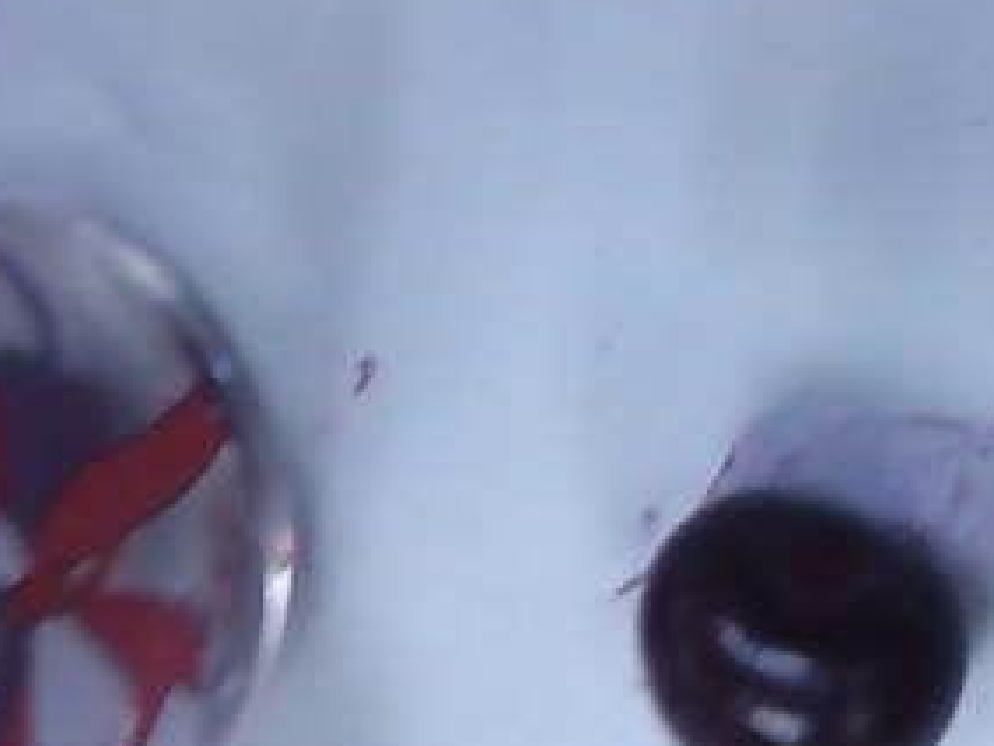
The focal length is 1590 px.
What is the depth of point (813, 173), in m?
0.14
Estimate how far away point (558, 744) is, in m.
0.16
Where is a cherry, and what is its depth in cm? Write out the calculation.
Pixel: (799, 646)
Endpoints: (646, 587), (950, 714)
Size in the image = sqrt((950 - 646)**2 + (714 - 587)**2) = 329 px
Real size ~ 2.7 cm
Depth = focal length * real size / size in the image = 1590 * 2.7 / 329 = 13.0 cm
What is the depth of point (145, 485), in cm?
15.4
